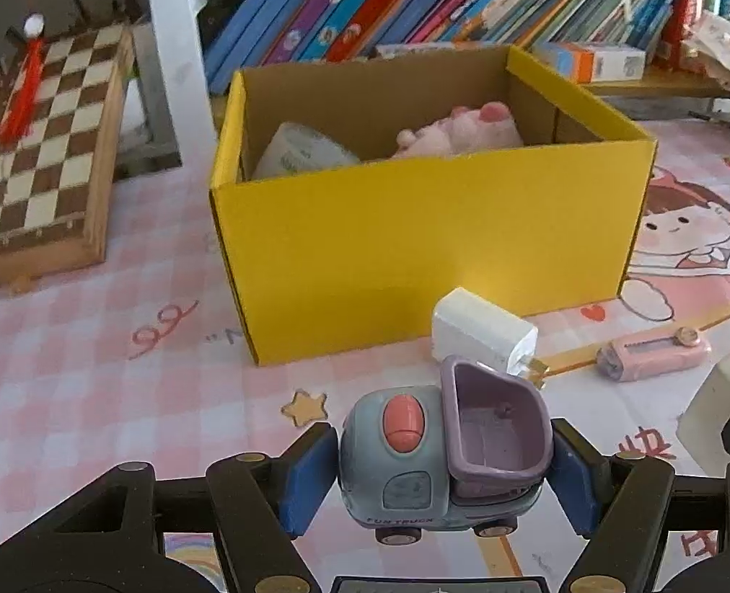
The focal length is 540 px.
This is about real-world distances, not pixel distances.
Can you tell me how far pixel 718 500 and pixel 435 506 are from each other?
67 millimetres

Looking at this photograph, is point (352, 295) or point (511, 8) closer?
point (352, 295)

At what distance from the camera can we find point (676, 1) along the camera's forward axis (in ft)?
1.870

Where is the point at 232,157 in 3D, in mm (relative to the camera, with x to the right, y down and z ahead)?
(-76, -78, 291)

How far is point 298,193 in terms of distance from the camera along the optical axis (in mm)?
245

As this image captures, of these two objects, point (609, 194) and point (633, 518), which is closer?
point (633, 518)

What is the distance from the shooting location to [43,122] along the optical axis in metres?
0.423

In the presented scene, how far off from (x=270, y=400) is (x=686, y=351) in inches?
9.52

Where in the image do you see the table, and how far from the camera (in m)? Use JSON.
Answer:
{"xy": [79, 380], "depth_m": 0.313}

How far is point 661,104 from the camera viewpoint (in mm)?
613

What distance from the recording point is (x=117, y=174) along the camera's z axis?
0.575 metres

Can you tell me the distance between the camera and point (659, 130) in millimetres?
560

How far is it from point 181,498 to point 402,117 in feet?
1.322

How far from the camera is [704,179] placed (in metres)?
0.463

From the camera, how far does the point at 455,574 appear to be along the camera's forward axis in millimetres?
209

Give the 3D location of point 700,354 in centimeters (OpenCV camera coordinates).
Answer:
(19.8, 3.5, 27.4)

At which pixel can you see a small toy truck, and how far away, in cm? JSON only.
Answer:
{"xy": [441, 452], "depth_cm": 12.2}

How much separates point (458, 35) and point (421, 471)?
0.585 m

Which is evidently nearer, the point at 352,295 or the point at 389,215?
the point at 389,215
